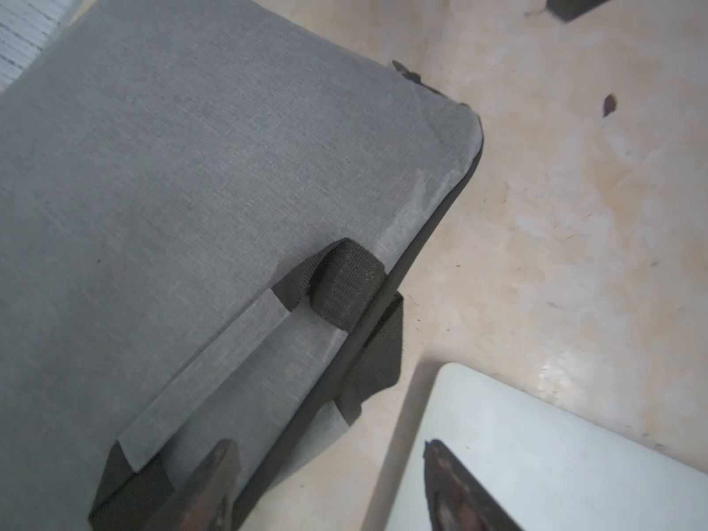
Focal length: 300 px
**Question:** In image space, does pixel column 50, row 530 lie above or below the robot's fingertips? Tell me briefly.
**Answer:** Pixel column 50, row 530 appears below the robot's fingertips in the photo.

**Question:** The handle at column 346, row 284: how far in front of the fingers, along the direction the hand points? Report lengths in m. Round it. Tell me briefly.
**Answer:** 0.05 m ahead.

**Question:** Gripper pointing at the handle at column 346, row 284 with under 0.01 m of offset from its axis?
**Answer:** No.

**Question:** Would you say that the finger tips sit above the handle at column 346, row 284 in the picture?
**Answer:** No.

